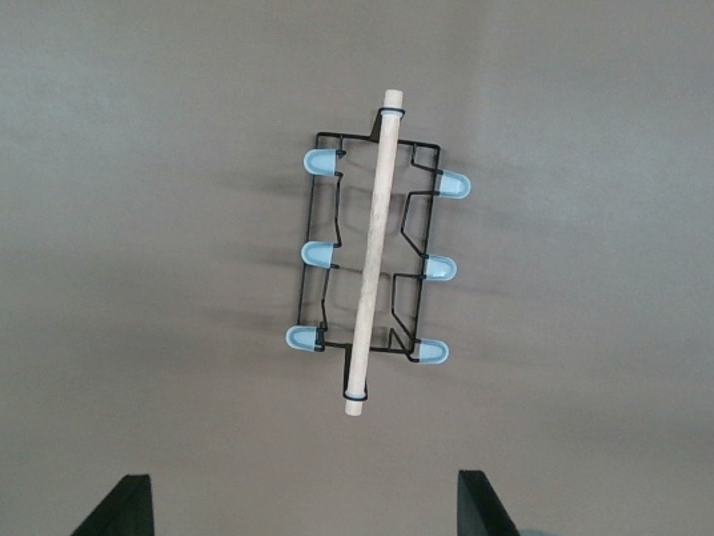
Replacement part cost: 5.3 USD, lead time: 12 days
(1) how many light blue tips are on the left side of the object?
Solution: There are three on the left side.
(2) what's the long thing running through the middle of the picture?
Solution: It's a pale wooden rod.
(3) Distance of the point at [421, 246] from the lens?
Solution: 0.568 m
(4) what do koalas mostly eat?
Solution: Koalas mostly eat eucalyptus leaves.
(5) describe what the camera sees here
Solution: A black wire frame with light blue tips and a pale wooden rod down its middle lies on a plain grey surface, with two dark gripper fingers at the bottom edge.
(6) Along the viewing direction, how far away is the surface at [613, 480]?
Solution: 0.602 m
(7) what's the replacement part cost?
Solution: 5.3 USD
